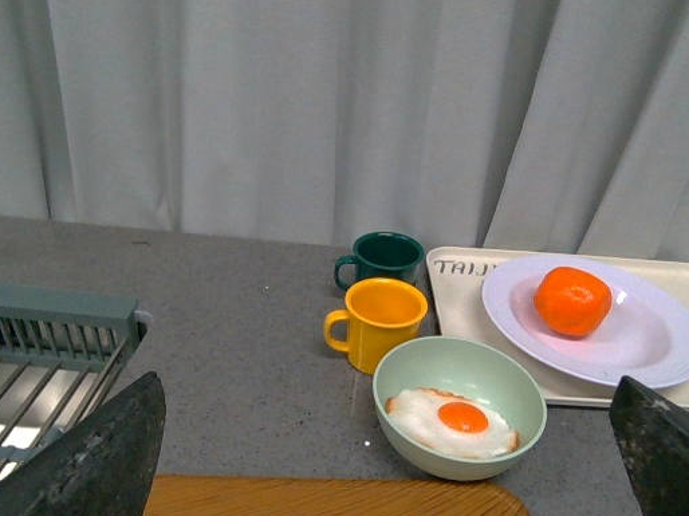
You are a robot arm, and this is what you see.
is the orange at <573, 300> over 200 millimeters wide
no

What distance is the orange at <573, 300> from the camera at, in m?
0.541 meters

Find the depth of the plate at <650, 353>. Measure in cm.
55.8 centimeters

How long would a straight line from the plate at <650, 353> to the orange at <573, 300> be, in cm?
10.7 centimeters

